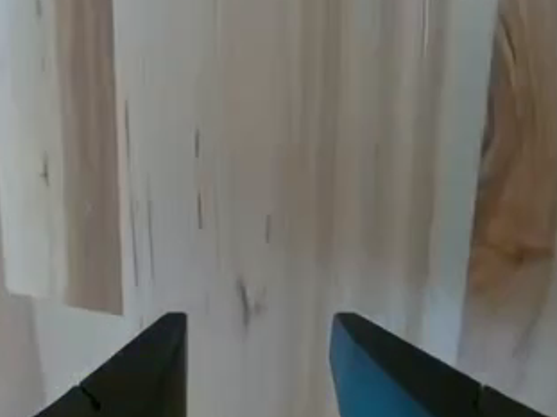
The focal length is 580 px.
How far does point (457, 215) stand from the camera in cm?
12.5

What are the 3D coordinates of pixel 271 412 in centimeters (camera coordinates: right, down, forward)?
(-0.2, 5.3, 14.8)

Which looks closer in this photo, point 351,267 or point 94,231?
point 351,267

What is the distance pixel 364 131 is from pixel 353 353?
5.4 centimetres

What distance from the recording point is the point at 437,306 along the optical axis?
12.9cm

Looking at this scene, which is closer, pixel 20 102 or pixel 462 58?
pixel 462 58

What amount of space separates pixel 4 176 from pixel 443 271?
0.124 m

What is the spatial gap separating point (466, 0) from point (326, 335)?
3.04 inches

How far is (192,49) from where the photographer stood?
0.454ft

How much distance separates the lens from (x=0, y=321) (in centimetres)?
17.6

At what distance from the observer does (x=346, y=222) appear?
13.3cm

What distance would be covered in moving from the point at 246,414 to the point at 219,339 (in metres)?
0.022

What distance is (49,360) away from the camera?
17.2 cm

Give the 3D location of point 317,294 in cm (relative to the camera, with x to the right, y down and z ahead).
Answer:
(0.9, 2.0, 13.8)

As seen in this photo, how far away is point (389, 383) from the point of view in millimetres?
80

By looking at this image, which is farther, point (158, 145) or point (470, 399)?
point (158, 145)

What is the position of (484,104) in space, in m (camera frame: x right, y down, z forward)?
(0.040, -0.020, 0.120)

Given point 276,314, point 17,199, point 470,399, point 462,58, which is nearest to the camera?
point 470,399

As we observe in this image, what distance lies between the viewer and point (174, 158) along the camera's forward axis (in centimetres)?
14.5

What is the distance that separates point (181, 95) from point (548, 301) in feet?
0.304

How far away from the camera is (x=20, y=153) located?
0.529 ft

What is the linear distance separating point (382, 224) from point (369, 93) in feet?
0.092

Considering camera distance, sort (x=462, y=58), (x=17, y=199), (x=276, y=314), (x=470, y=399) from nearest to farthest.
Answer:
(x=470, y=399), (x=462, y=58), (x=276, y=314), (x=17, y=199)
